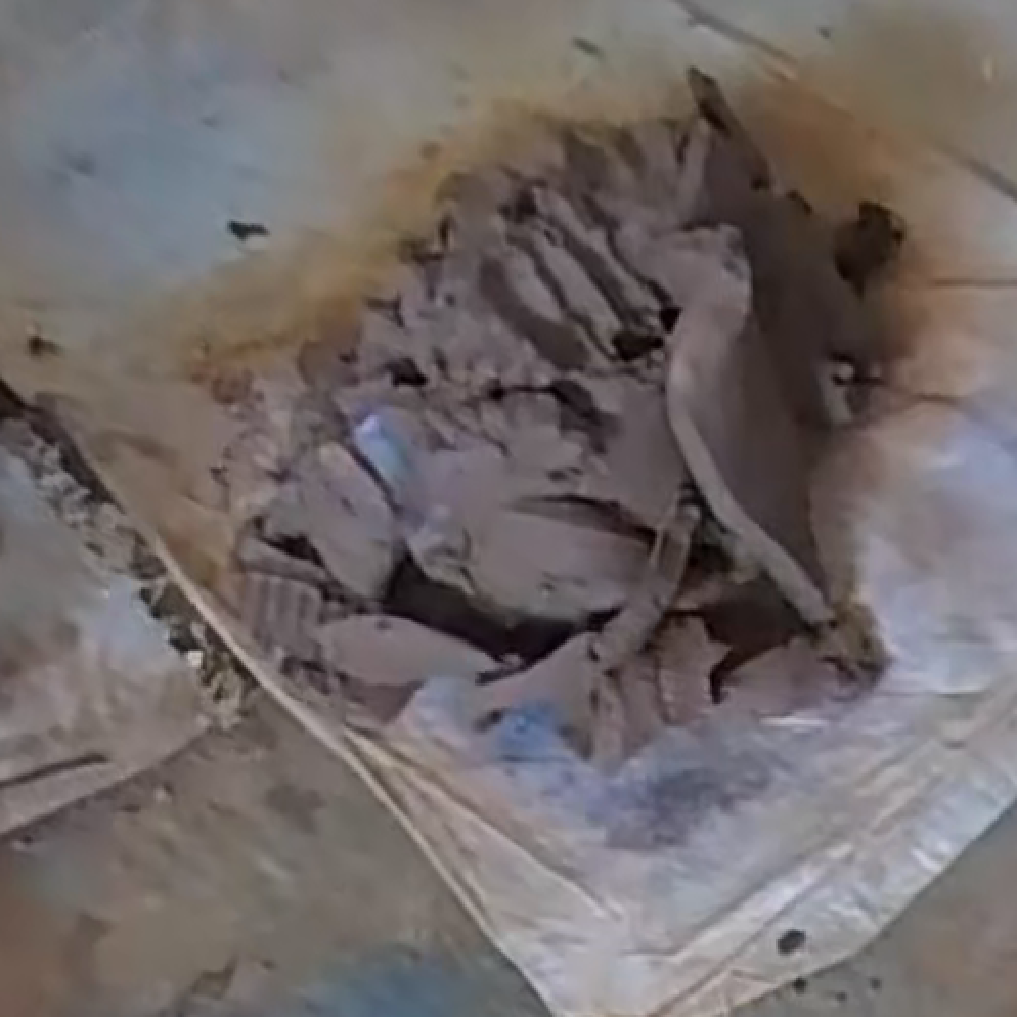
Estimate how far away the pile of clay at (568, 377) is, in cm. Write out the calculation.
Endpoints: (595, 129), (599, 767)
Real size ≈ 26.8 cm
Apparent size = sqrt((599 - 595)^2 + (767 - 129)^2) = 638 px
Focal length ≈ 1530 px
Distance = focal length * real size / apparent size = 1530 * 26.8 / 638 = 64.3 cm
